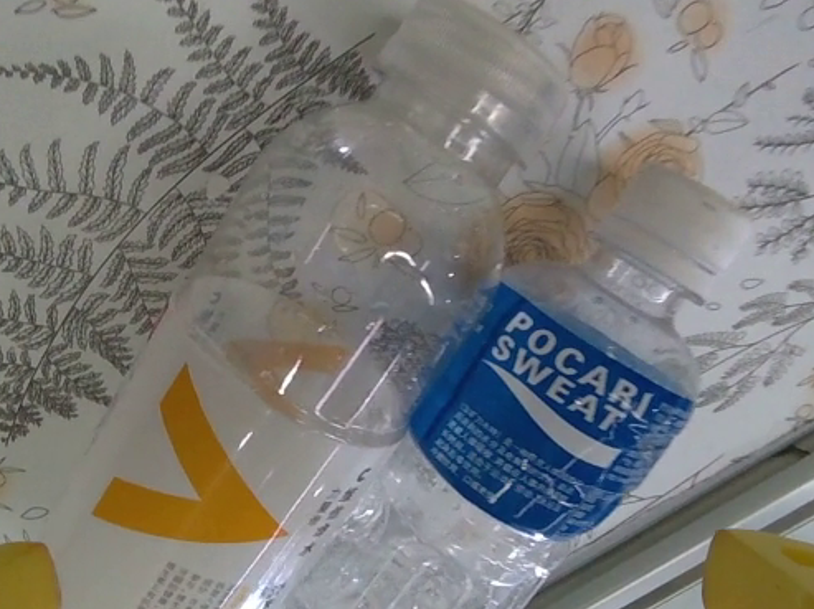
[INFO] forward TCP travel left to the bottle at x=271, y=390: 4.3 centimeters
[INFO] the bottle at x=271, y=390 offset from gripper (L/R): left 2.1 centimeters
